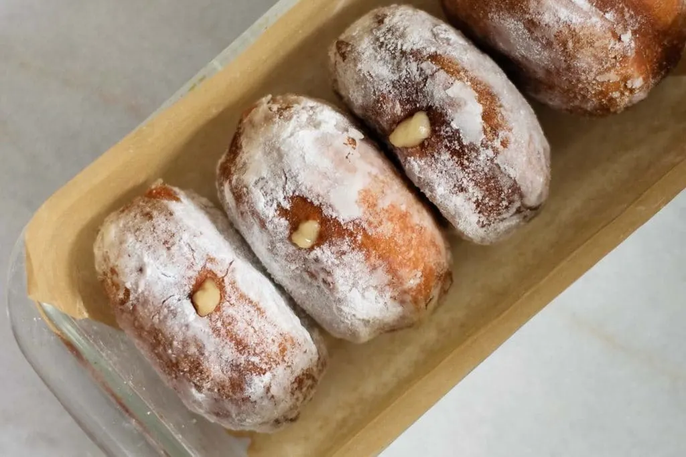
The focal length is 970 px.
Q: What's the real length of the doughnut at pixel (207,312), longest dimension?
A: around 87 mm
Q: Estimate the distance from the camera to the doughnut at pixel (207,312).
A: Roughly 302 mm from the viewpoint.
